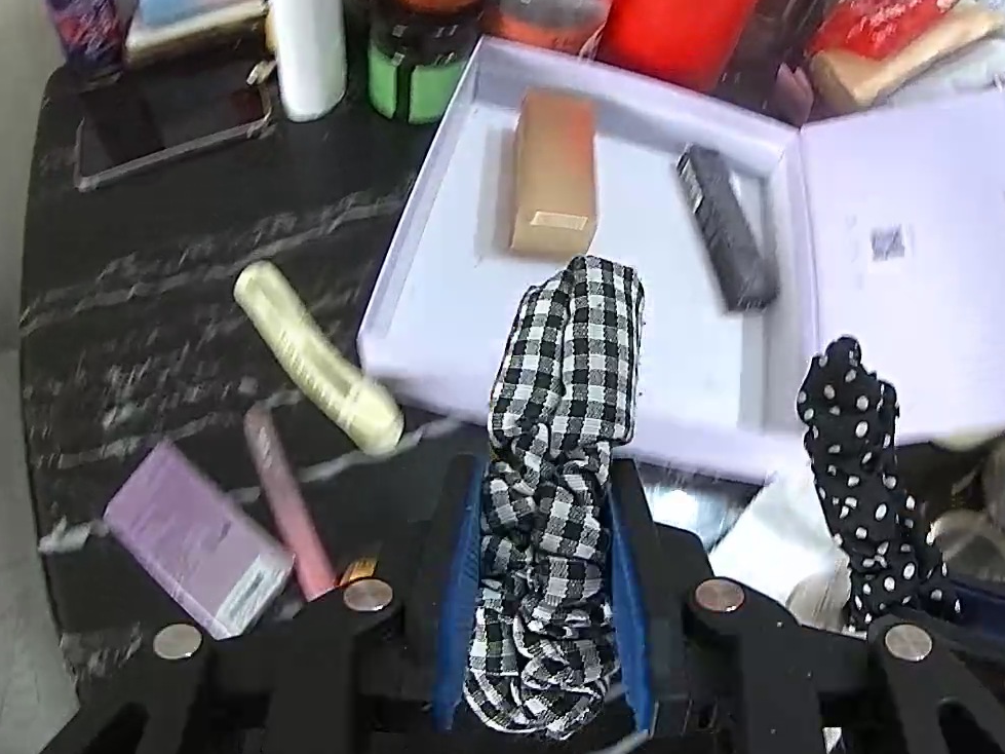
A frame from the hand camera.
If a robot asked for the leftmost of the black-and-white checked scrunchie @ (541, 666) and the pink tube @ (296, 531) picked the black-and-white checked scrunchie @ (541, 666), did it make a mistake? yes
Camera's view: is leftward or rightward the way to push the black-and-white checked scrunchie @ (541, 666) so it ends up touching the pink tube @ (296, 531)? leftward
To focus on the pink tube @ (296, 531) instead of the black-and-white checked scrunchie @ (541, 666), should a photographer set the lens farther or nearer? farther
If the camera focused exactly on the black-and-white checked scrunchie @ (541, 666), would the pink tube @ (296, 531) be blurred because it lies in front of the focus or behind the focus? behind the focus
